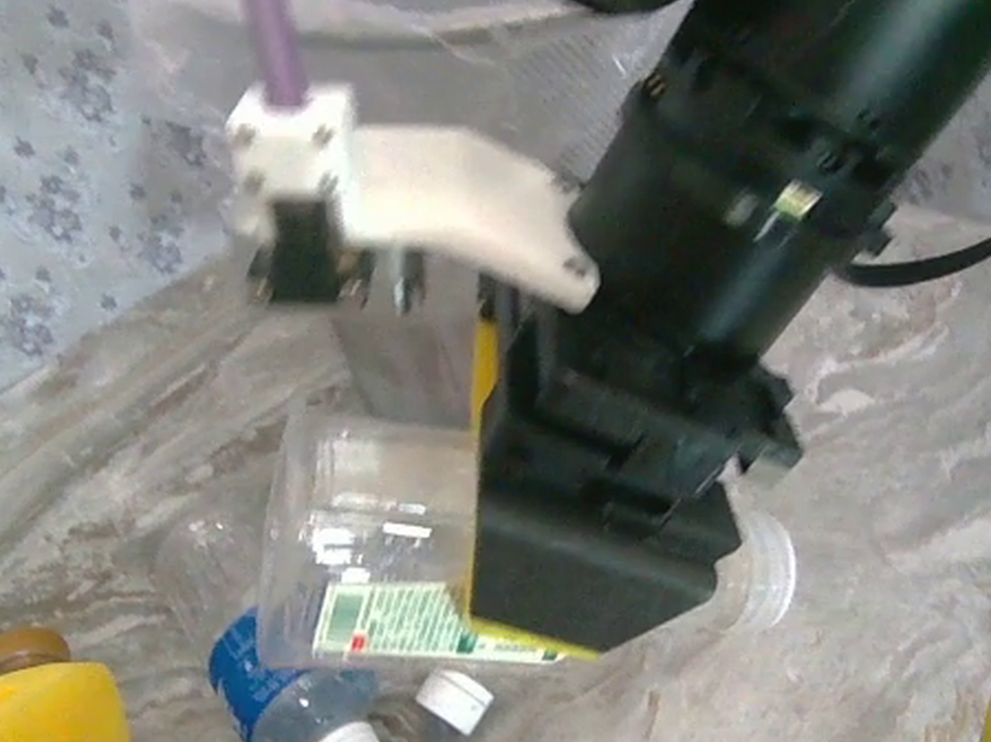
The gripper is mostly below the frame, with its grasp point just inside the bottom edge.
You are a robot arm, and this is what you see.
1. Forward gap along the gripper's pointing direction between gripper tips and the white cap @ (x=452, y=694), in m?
about 0.218 m
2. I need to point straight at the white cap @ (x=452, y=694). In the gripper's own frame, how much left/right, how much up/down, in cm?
4.2 cm to the left and 21.6 cm down
